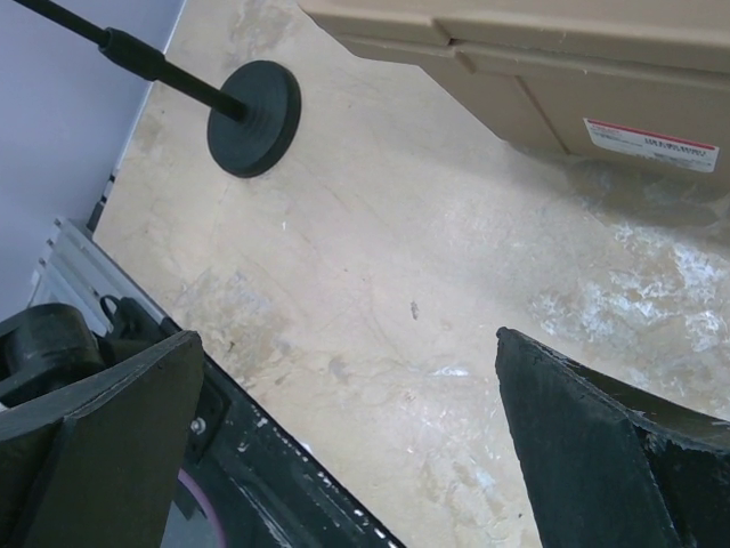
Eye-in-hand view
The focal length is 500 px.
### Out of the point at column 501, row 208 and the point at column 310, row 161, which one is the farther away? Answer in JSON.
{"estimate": "point at column 310, row 161"}

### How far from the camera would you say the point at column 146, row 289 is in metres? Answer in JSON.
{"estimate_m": 0.527}

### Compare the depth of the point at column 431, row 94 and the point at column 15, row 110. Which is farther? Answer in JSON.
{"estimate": "point at column 15, row 110"}

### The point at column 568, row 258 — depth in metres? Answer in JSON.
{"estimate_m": 0.301}

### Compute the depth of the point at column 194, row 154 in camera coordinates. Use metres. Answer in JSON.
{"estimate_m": 0.513}

